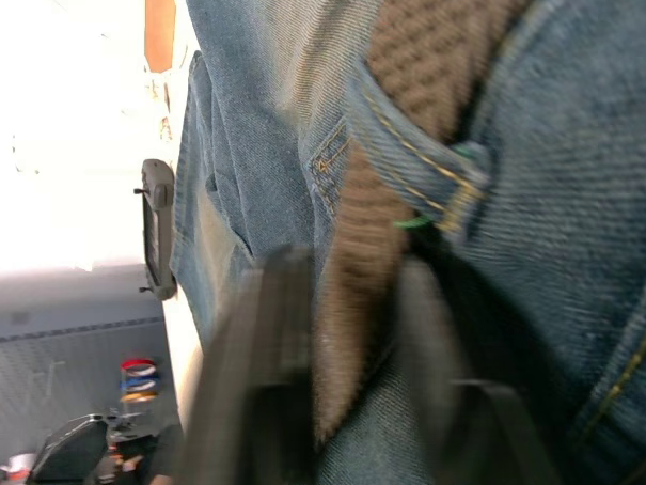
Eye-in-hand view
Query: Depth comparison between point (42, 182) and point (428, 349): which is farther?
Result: point (42, 182)
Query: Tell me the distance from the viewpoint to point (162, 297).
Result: 62.6 centimeters
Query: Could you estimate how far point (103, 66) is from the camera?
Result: 65.1 centimeters
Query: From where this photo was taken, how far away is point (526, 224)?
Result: 6.8 centimeters
